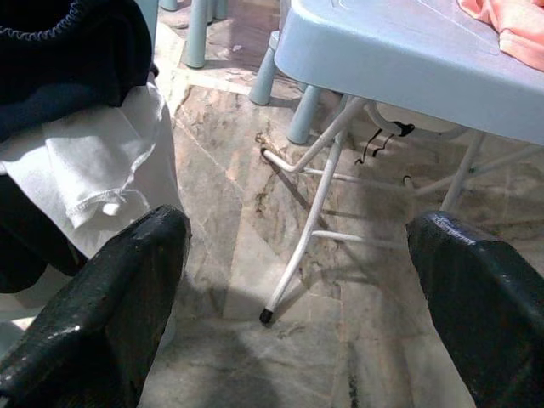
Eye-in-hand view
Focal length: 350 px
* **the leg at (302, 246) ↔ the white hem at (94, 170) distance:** 639 millimeters
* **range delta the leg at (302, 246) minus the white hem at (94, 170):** 585 millimeters
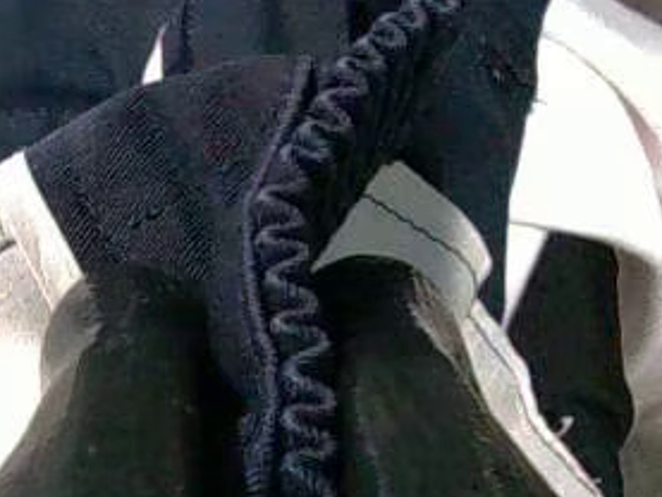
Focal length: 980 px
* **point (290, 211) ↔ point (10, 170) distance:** 38 millimeters
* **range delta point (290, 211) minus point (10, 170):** -22 millimeters
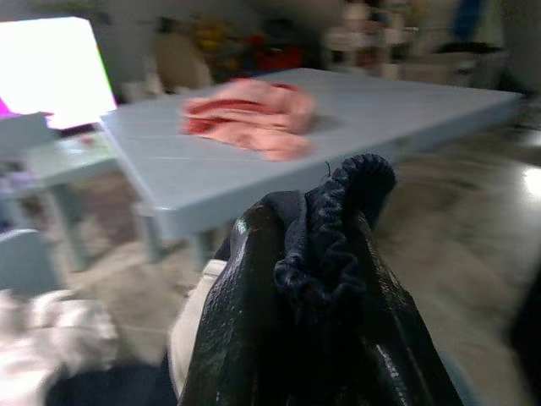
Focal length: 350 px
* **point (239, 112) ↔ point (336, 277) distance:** 576 millimeters
